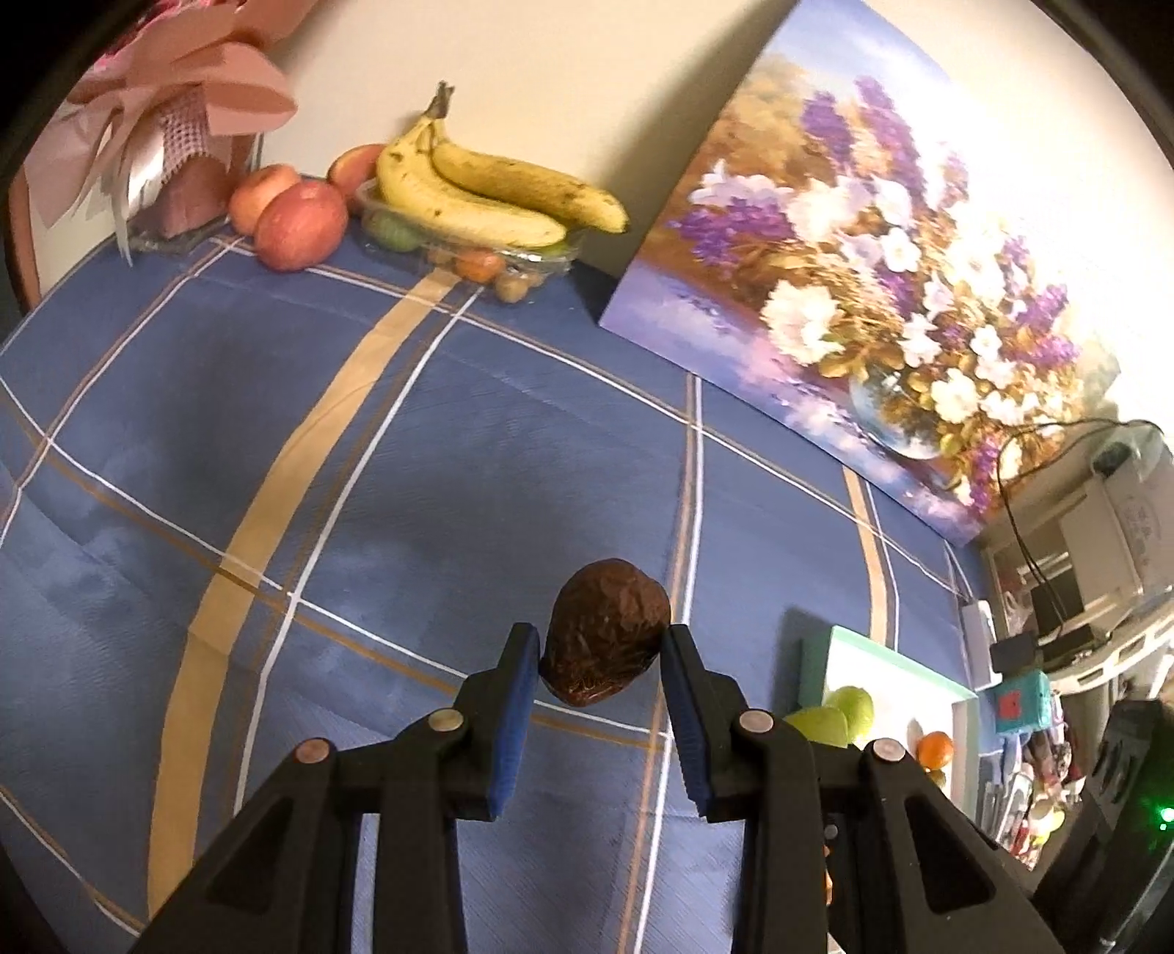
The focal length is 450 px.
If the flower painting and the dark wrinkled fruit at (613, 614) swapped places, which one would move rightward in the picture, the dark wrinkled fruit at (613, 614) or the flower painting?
the dark wrinkled fruit
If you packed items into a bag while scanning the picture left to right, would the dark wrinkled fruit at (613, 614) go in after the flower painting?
no
